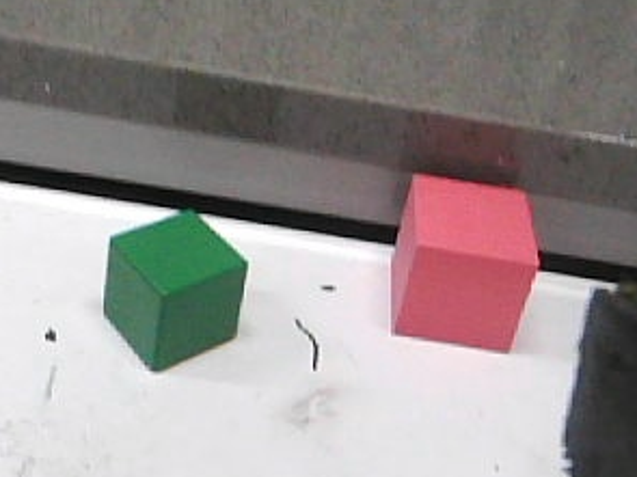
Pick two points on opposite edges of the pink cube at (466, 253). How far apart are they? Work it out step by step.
True span ≈ 8.1 cm
Endpoints: (451, 342), (478, 185)
Apparent span = √((478 − 451)² + (342 − 185)²) = 159 px
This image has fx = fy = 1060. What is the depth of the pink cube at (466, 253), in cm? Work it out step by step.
Depth = focal length × true span ÷ apparent span = 1060 × 8.1 ÷ 159 = 54.0 cm
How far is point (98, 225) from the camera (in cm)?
58.0
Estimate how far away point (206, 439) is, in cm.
46.7
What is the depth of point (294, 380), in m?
0.504
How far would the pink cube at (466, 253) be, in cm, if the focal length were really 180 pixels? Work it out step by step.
Depth = focal length × true span ÷ apparent span = 180 × 8.1 ÷ 159 = 9.2 cm
